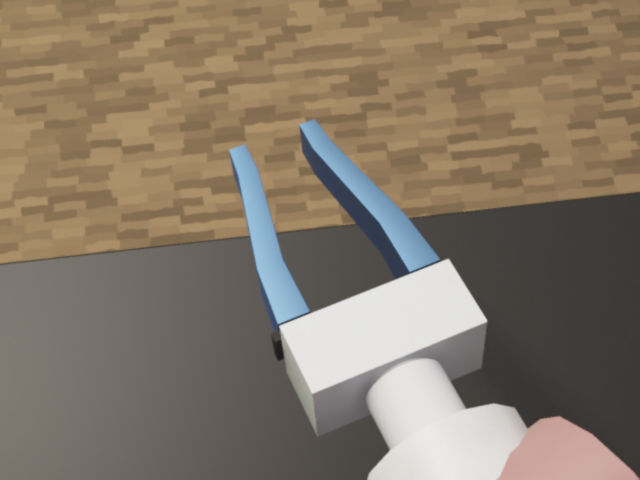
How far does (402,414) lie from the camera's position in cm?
51.4

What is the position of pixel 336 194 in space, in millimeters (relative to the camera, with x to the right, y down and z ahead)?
(9, -25, 621)

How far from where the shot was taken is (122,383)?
30.78 inches

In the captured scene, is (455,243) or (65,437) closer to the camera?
(65,437)

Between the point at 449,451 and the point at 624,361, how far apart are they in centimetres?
35.7

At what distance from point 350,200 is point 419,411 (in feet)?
0.460

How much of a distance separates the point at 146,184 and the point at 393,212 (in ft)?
3.686

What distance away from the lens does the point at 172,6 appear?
1.791m

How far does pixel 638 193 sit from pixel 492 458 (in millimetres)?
429

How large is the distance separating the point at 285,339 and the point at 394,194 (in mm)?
1149

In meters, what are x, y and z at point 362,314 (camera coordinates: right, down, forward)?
(0.020, 0.036, 0.540)

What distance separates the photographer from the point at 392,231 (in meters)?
0.579

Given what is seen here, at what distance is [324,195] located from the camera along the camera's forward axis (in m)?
1.668

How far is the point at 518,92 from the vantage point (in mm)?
1745

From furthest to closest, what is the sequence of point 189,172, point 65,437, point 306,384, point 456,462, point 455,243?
1. point 189,172
2. point 455,243
3. point 65,437
4. point 306,384
5. point 456,462

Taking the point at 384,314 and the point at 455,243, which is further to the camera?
the point at 455,243

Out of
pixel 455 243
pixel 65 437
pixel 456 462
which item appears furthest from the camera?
pixel 455 243

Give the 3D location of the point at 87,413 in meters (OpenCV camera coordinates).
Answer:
(-0.160, 0.120, 0.773)

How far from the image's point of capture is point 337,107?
5.665 ft

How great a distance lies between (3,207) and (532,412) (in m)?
1.075

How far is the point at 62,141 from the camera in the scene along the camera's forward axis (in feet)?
5.553

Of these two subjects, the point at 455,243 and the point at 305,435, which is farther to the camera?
the point at 455,243

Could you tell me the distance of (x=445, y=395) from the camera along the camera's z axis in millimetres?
518
